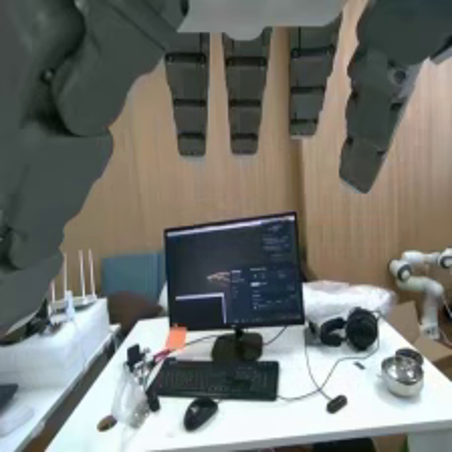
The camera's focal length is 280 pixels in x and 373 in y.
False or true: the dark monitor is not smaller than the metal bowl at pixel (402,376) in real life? true
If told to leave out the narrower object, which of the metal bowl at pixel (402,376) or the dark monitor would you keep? the dark monitor
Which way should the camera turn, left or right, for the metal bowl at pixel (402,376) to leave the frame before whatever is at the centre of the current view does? left
